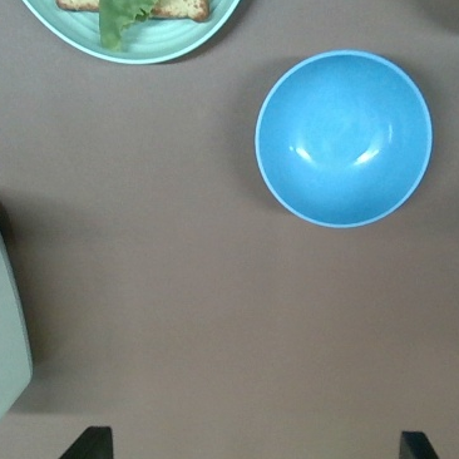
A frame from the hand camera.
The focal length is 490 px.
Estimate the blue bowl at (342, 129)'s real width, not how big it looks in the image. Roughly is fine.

14 centimeters wide.

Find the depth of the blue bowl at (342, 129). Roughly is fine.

It's roughly 41 centimeters from the lens.

